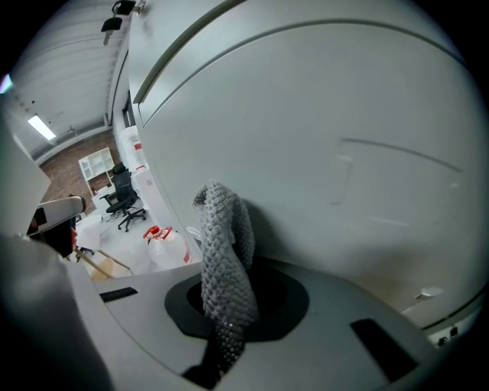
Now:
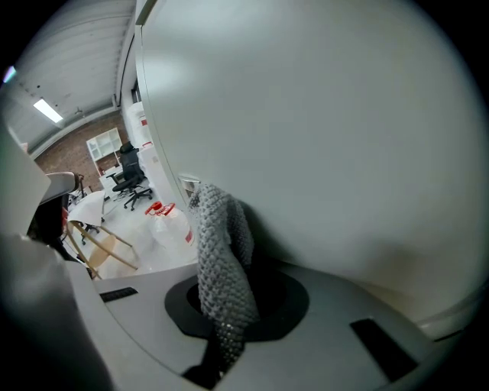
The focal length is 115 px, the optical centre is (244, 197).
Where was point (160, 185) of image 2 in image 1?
[155, 207]
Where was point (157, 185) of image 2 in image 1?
[151, 207]
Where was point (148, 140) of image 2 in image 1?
[142, 163]
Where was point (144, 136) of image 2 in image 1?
[138, 160]
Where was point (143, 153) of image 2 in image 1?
[136, 177]
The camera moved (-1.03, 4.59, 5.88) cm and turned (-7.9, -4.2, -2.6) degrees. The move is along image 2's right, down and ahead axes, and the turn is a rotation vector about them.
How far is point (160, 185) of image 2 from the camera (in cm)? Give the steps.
Match in image 1: (155, 207)
Lens distortion: too large to triangulate
Depth by eye: about 106.3 cm
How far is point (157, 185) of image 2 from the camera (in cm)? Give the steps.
Match in image 1: (151, 207)
Lens distortion: too large to triangulate
Depth by eye: about 103.4 cm
